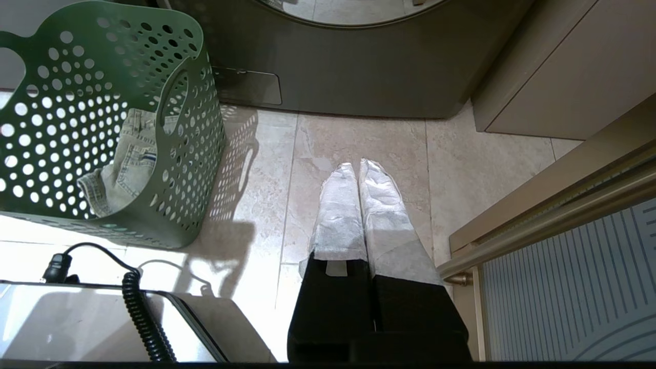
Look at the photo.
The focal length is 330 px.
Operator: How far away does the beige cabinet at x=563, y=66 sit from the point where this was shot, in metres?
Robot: Relative to the camera, the beige cabinet at x=563, y=66 sits at a depth of 0.615 metres.
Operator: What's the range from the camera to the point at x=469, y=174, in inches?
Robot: From where the picture was taken, the point at x=469, y=174 is about 31.3 inches away.
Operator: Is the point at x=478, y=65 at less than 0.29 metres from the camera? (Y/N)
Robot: N
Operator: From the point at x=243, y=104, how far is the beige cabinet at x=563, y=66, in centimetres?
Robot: The actual distance between the point at x=243, y=104 and the beige cabinet at x=563, y=66 is close to 69.6 centimetres.
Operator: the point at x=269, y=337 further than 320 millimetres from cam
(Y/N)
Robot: Y
